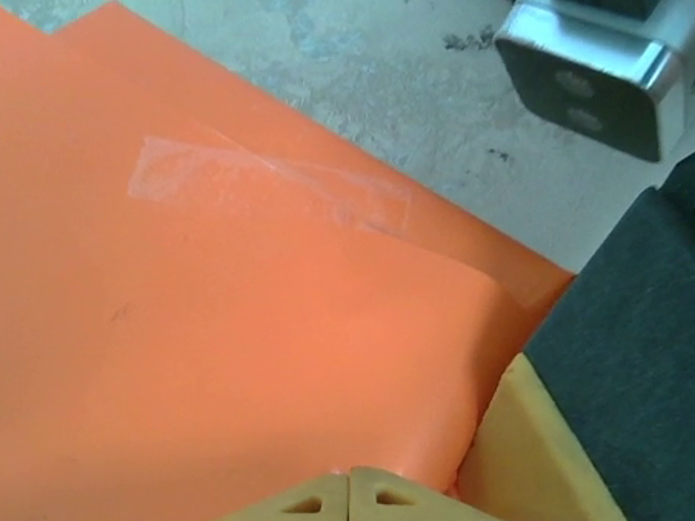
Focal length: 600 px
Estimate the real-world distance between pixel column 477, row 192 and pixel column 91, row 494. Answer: 187 millimeters
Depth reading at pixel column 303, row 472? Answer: 107 millimeters
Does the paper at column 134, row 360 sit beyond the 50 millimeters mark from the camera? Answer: yes
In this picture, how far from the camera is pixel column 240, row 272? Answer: 128 millimeters
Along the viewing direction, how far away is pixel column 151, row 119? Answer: 148 millimeters
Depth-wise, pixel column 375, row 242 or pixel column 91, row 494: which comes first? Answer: pixel column 91, row 494
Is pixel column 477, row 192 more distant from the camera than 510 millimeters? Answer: no
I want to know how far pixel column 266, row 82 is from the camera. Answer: 267 millimeters
